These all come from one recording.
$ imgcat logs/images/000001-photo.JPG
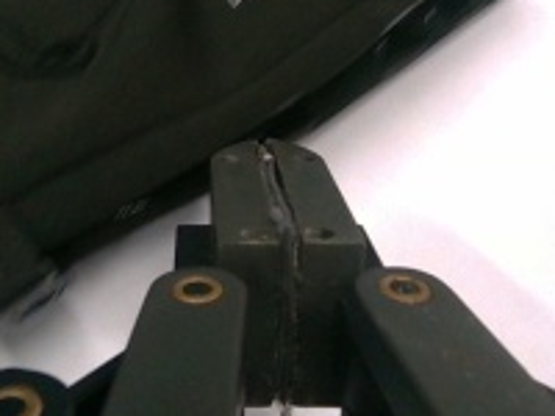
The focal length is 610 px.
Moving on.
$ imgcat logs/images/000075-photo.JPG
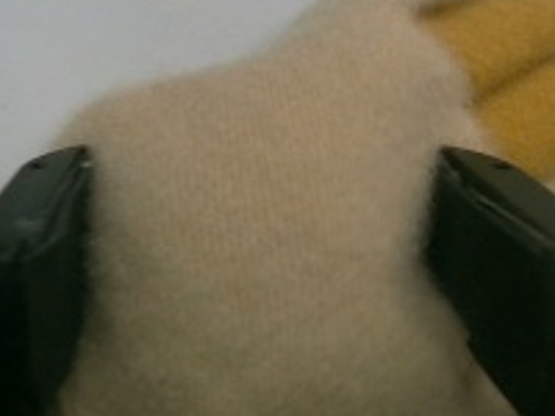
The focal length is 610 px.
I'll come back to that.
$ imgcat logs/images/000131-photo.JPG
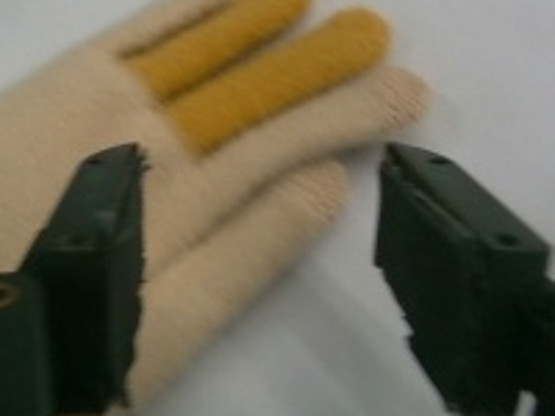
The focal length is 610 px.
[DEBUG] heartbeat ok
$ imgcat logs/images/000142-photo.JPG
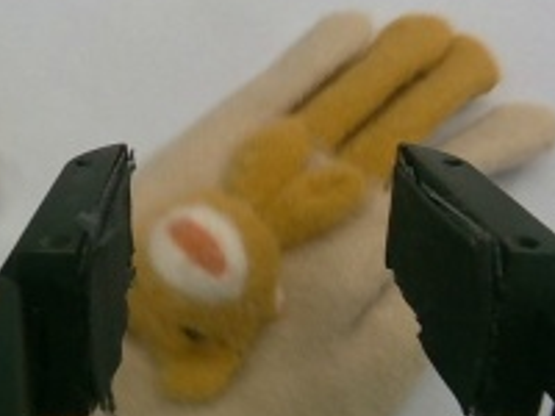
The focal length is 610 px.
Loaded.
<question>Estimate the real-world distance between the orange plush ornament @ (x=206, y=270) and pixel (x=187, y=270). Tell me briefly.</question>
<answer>Close to 0.5cm.</answer>
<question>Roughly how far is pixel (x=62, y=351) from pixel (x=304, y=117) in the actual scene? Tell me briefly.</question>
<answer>roughly 12.5cm</answer>
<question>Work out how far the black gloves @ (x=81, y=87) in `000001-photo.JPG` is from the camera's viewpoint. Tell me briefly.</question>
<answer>Roughly 12.2cm.</answer>
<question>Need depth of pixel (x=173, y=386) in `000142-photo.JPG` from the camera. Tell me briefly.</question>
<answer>About 14.5cm from the camera.</answer>
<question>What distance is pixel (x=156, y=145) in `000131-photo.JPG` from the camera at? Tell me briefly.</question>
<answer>The camera is 15.4cm from pixel (x=156, y=145) in `000131-photo.JPG`.</answer>
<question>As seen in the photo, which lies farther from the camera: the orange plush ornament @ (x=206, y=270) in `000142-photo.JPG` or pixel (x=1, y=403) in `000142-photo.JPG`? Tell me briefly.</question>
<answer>The orange plush ornament @ (x=206, y=270) in `000142-photo.JPG` sits farther back.</answer>
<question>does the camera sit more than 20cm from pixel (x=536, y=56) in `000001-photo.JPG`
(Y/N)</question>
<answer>N</answer>
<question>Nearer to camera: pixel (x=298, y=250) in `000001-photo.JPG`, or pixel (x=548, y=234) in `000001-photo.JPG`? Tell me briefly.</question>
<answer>Pixel (x=298, y=250) in `000001-photo.JPG` is the nearer one.</answer>
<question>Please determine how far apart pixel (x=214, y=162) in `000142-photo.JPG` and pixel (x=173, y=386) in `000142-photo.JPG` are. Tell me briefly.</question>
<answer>6.3cm or so.</answer>
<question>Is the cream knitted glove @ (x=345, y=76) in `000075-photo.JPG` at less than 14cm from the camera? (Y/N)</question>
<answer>Y</answer>
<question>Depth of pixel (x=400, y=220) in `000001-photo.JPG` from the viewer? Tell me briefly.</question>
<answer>The depth is 13.9cm.</answer>
